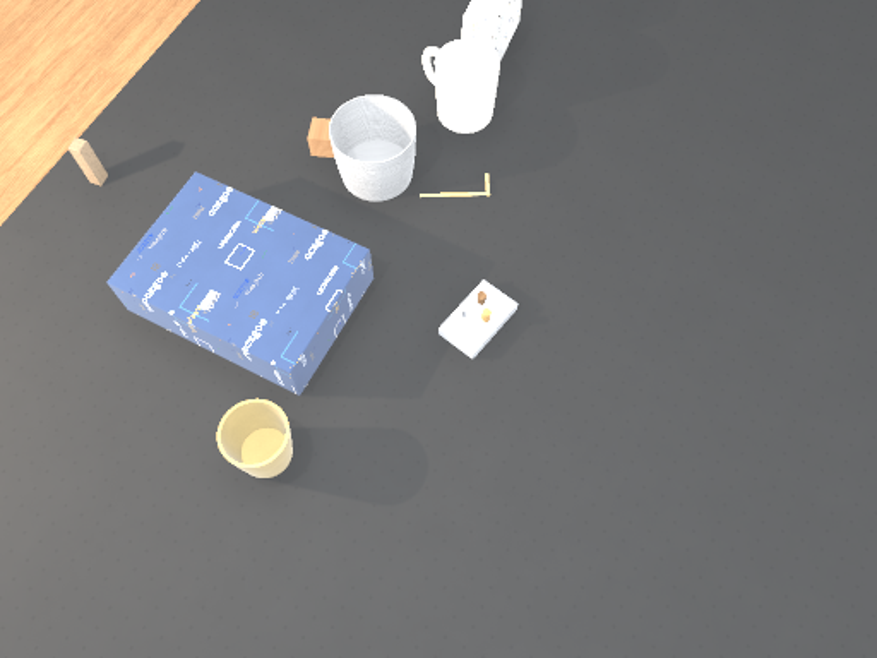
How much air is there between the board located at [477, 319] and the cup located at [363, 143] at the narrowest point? 14.3 cm
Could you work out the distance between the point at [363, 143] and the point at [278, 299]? 24.3 cm
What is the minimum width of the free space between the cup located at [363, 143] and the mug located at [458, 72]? 5.3 cm
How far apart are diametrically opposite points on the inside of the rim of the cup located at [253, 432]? 5.7 cm
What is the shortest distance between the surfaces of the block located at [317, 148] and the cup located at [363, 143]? 0.7 cm
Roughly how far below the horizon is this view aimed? 64 deg
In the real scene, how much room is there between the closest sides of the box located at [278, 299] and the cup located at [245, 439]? 3.2 cm
